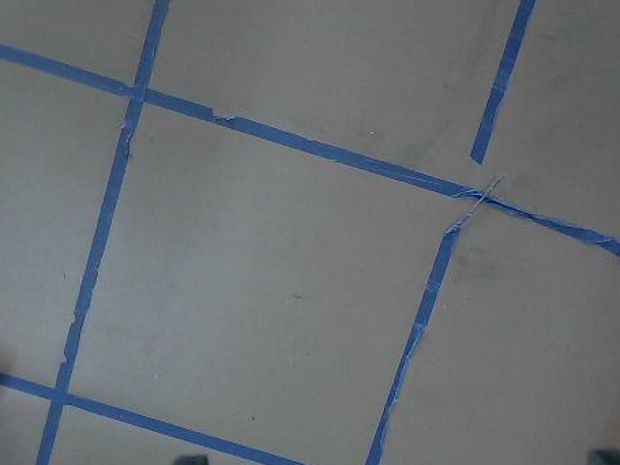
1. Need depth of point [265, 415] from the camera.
It's 48.1cm away.
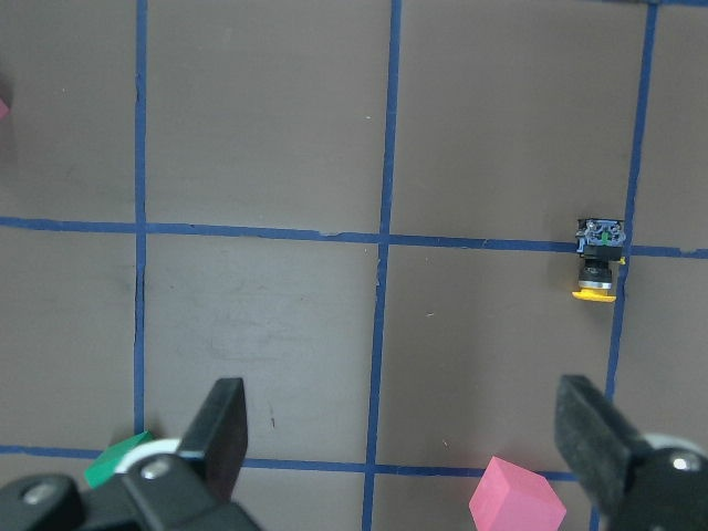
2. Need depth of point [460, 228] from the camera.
It's 50.5cm away.
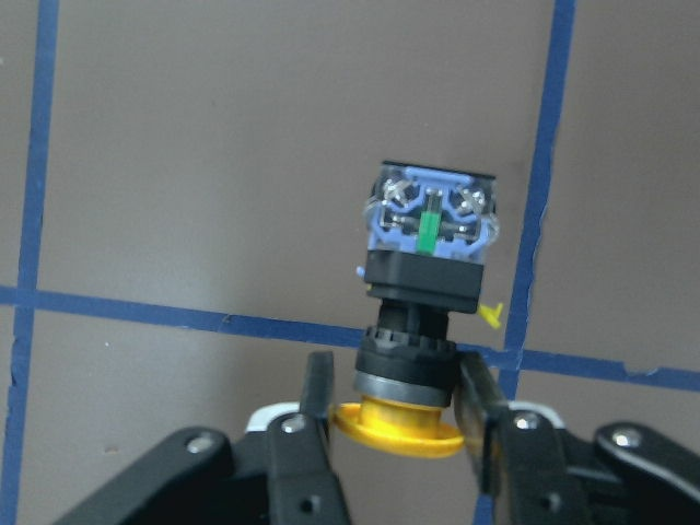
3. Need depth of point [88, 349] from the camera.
It's 24.3cm away.
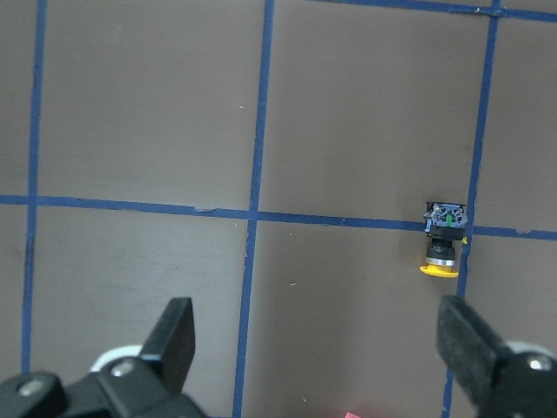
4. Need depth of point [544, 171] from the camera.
It's 44.7cm away.
